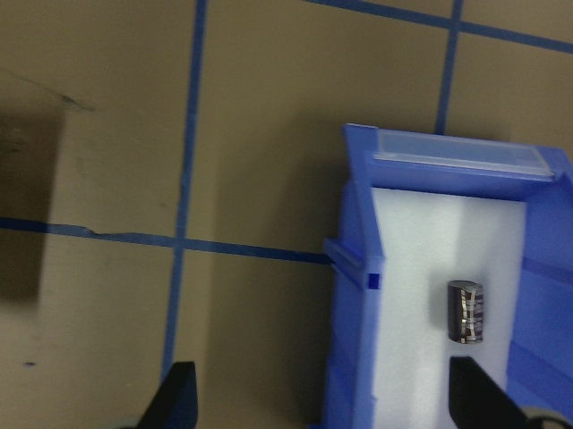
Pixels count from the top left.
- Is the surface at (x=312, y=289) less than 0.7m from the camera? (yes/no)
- Yes
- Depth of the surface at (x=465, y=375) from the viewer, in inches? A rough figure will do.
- 5in
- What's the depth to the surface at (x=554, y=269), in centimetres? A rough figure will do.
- 35cm
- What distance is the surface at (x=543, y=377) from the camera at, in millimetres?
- 348mm
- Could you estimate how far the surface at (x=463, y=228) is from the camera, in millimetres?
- 375mm
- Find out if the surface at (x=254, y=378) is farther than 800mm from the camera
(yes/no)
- No
